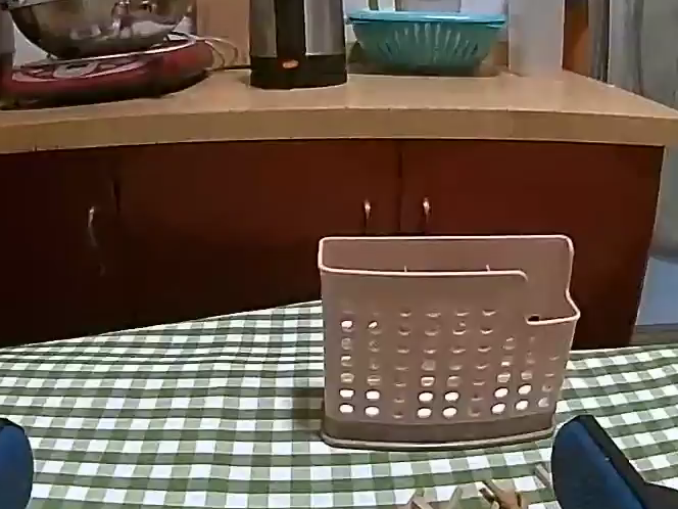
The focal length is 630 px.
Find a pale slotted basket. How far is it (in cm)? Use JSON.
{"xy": [444, 333], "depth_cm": 41.1}
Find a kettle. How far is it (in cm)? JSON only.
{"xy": [296, 11], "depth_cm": 84.7}
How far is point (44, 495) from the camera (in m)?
0.405
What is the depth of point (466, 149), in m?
0.751
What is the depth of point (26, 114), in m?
0.831
